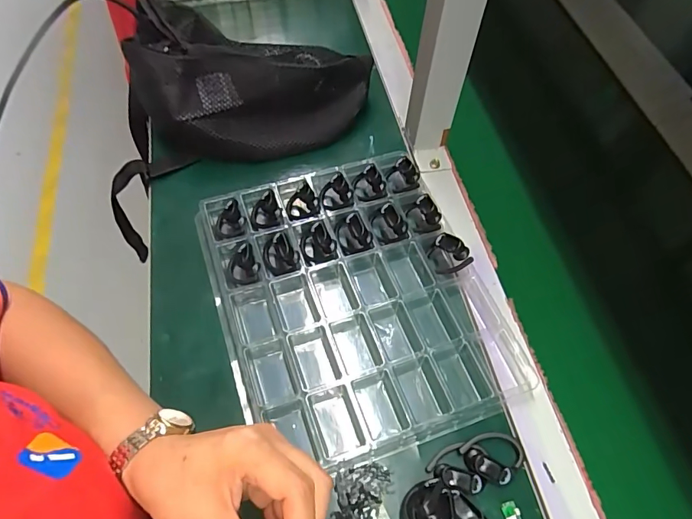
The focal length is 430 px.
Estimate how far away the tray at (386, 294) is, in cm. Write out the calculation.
Edge pixels: (321, 169), (404, 448)
Physical size ≈ 26.9 cm
Size in pixels = √((404 - 321)² + (448 - 169)²) = 291 px
Distance from the camera = focal length · physical size / size in pixels = 430 · 26.9 / 291 = 39.7 cm
